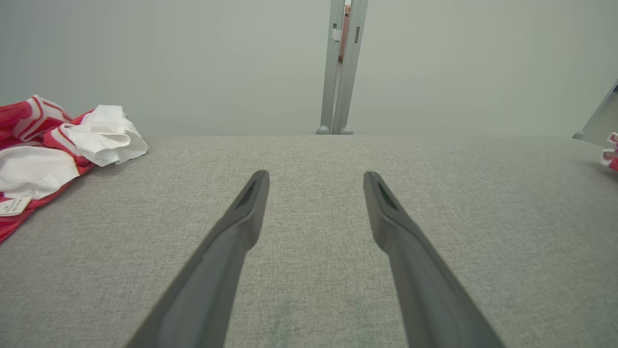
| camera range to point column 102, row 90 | 550mm. |
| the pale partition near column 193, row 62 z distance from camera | 549mm. |
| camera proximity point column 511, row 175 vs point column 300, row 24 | Point column 511, row 175. |
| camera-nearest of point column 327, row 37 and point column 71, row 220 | Point column 71, row 220. |
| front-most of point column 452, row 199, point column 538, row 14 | Point column 452, row 199. |
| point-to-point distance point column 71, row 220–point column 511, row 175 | 485mm. |
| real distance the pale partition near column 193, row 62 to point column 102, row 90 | 233mm. |
